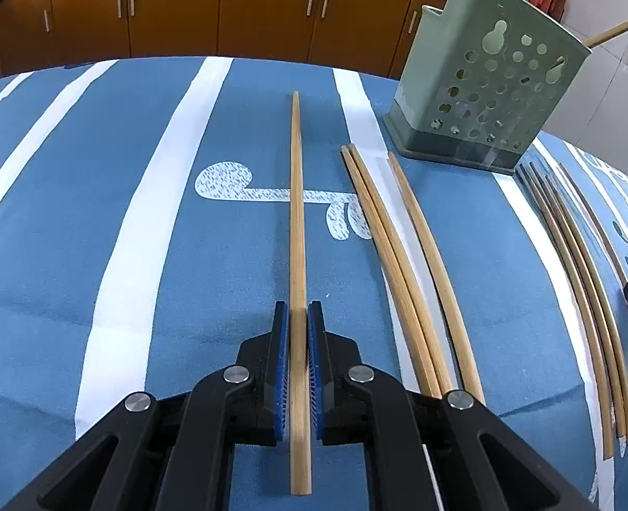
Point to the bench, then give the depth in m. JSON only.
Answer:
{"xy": [40, 258], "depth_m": 0.117}

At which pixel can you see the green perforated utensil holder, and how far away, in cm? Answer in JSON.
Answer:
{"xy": [485, 87], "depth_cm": 17.3}

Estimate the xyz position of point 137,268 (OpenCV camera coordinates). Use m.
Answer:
(-0.079, 0.007, 0.129)

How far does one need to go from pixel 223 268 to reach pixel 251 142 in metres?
0.098

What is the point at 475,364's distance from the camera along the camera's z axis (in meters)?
0.130

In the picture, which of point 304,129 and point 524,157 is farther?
point 524,157

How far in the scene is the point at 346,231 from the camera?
0.547ft

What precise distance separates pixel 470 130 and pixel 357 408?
0.215m

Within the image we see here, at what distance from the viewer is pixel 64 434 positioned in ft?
0.261

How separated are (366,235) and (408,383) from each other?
0.079 m

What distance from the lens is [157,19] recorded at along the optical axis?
874 mm

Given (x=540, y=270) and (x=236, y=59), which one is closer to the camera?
(x=540, y=270)

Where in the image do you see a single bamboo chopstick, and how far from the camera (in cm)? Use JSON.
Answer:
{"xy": [296, 206], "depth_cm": 16.1}

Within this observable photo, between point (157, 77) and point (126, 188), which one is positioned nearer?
point (126, 188)

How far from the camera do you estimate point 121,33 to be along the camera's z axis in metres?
0.872

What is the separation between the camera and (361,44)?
3.646ft

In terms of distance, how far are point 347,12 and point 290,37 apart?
0.837ft

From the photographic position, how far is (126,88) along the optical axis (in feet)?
0.703

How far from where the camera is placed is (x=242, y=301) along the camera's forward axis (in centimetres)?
13.2

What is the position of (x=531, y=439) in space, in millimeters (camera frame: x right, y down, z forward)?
(110, 95, 113)
